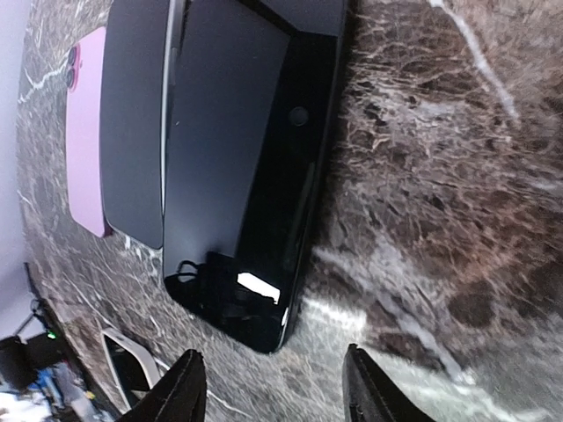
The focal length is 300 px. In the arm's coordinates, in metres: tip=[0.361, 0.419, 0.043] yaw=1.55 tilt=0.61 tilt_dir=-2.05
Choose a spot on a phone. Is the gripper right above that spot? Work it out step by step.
Phone: pixel (84, 61)
Where the gripper would land: (306, 331)
Error right in the image ≈ -0.166 m
Error up in the image ≈ 0.142 m
Image right, in the arm's axes = (cos(yaw), sin(yaw)) = (cos(1.55), sin(1.55)) = (0.021, 1.000)
Image up, in the arm's axes = (-sin(yaw), cos(yaw)) = (-1.000, 0.021)
Move = error right * image right + error up * image up = -0.166 * (0.021, 1.000) + 0.142 * (-1.000, 0.021) = (-0.145, -0.163) m
Goal = tip + move = (0.361, 0.419) + (-0.145, -0.163) = (0.216, 0.256) m
Length of the move = sqrt((-0.145)^2 + (-0.163)^2) = 0.218 m
Lined up (within 0.02 m)? 0.218 >= 0.02, so no
